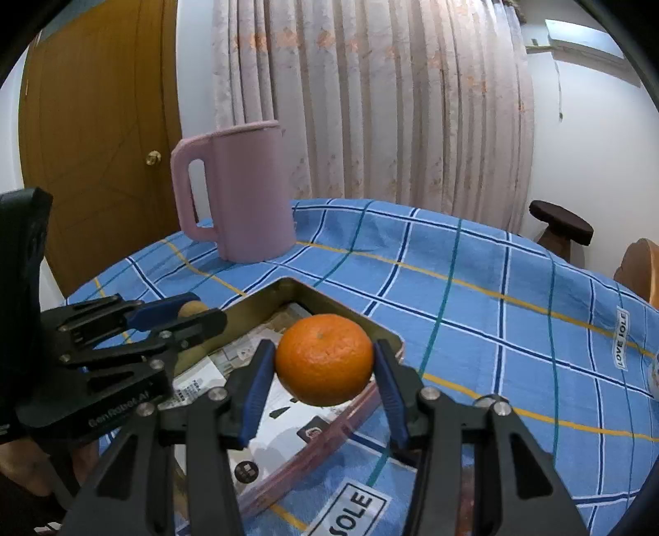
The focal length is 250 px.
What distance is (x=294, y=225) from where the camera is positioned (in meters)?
0.43

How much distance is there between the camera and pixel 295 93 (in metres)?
0.77

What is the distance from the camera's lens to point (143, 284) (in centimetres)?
33.9

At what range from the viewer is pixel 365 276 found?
33.8cm

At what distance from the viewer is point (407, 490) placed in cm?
12.1

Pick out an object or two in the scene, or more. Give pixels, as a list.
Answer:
- kiwi [196,307]

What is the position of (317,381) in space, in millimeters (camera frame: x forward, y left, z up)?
(99, 2, -41)

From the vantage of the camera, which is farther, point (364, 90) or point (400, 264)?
point (364, 90)

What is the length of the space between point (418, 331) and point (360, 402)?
12.7cm

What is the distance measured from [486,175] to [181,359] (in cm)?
200.6

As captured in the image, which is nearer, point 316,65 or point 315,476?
point 315,476

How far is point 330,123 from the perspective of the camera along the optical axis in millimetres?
881

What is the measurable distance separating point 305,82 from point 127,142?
0.75 metres

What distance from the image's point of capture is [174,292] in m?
0.33

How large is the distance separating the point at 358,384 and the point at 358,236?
31.6 centimetres

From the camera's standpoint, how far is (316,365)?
100mm

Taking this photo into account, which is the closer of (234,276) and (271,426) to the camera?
(271,426)

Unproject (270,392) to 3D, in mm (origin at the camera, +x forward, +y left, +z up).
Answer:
(200, 44, -95)
